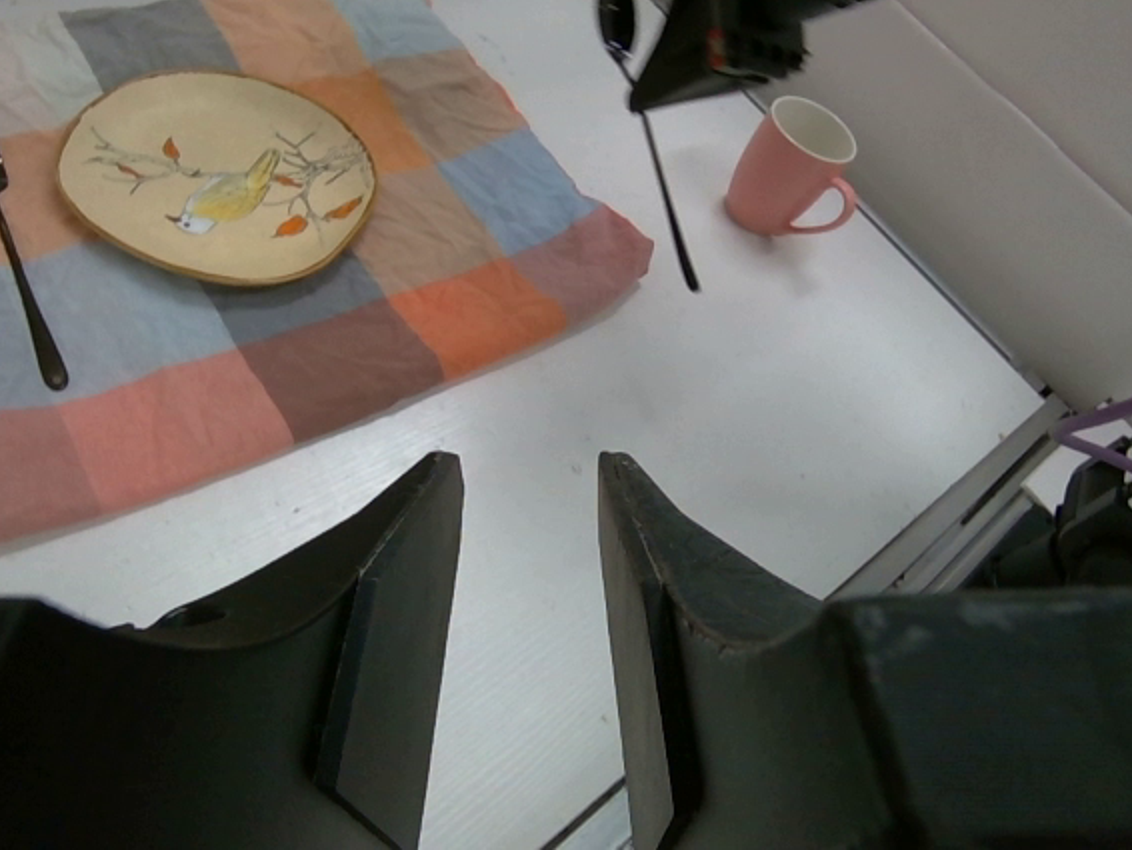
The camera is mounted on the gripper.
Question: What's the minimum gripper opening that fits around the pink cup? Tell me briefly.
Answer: About 10.0 cm across.

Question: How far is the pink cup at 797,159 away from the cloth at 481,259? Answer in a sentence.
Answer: It comes to 27.7 cm.

